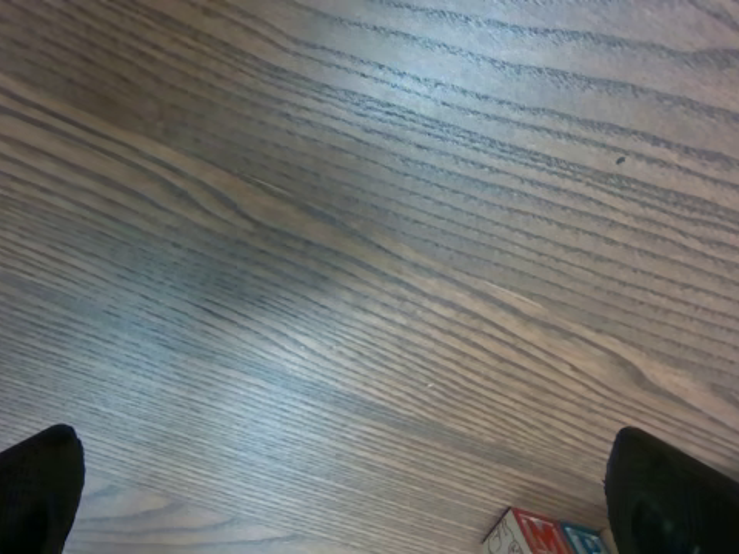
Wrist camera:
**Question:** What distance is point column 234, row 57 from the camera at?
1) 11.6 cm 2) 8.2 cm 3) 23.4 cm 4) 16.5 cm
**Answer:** 4

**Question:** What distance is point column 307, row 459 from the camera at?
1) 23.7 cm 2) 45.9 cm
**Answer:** 1

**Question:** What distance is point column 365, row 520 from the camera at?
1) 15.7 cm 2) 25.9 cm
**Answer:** 2

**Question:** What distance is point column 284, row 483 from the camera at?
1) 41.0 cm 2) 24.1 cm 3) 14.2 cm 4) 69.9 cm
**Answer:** 2

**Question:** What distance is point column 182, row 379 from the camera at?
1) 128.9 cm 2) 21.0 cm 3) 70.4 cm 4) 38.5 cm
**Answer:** 2

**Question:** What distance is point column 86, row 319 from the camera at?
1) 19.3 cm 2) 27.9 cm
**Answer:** 1

